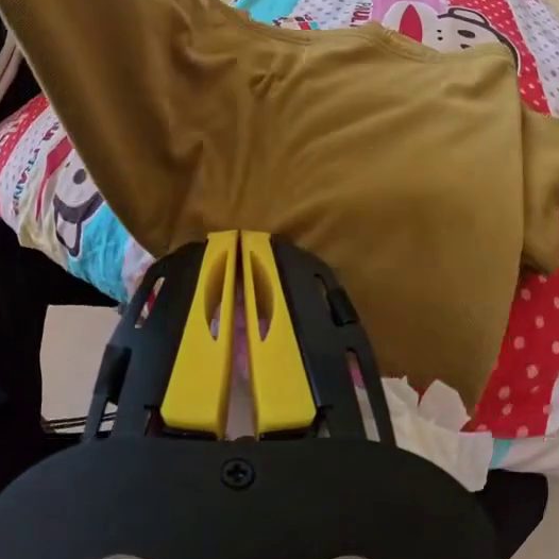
What is the Euclidean distance between the spot at pixel 154,361 and the spot at pixel 223,469? Use mm.
=> Approx. 33 mm
What is the Euclidean distance between the spot at pixel 326,408 and the spot at pixel 292,365? Use mm.
=> Approx. 14 mm
What is the Euclidean distance between the spot at pixel 157,353 and the spot at pixel 312,359? Use mm.
=> Approx. 40 mm
Determine whether the spot at pixel 223,469 is positioned farther from the camera than the spot at pixel 292,365. True or false?
=> False
Looking at this photo, what's the depth of the spot at pixel 154,361? Use mm.
=> Approx. 70 mm
Can you see whether the spot at pixel 91,474 or the spot at pixel 157,353 is farther from the camera?
=> The spot at pixel 157,353
What's the range from the camera to the spot at pixel 312,359? Use mm.
=> Approx. 76 mm
